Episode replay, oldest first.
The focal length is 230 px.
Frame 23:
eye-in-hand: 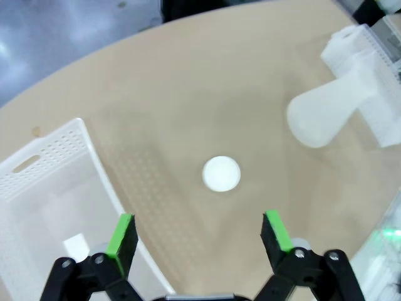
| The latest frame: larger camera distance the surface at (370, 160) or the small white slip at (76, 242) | surface at (370, 160) |
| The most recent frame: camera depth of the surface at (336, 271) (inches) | 3 |
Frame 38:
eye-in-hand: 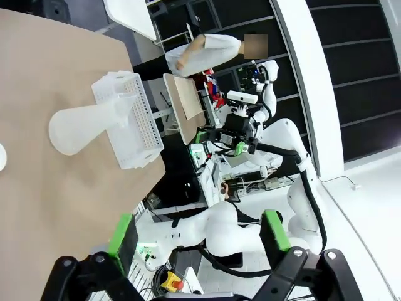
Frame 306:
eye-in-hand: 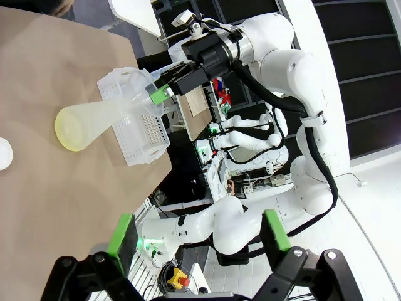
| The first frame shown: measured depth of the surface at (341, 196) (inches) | 14 |
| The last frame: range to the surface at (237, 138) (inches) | 73 |
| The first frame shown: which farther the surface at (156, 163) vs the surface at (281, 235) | surface at (156, 163) |
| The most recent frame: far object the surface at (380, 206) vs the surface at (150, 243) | surface at (380, 206) |
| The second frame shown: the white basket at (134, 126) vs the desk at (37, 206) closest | desk |
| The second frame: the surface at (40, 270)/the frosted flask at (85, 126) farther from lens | frosted flask at (85, 126) |
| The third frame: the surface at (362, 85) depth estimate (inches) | 150 |
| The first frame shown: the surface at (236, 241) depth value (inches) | 13 |
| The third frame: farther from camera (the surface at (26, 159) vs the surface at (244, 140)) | surface at (244, 140) |
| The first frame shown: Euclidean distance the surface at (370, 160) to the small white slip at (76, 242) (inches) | 23 |
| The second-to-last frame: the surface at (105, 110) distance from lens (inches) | 15 |
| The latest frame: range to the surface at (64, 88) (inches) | 18 |
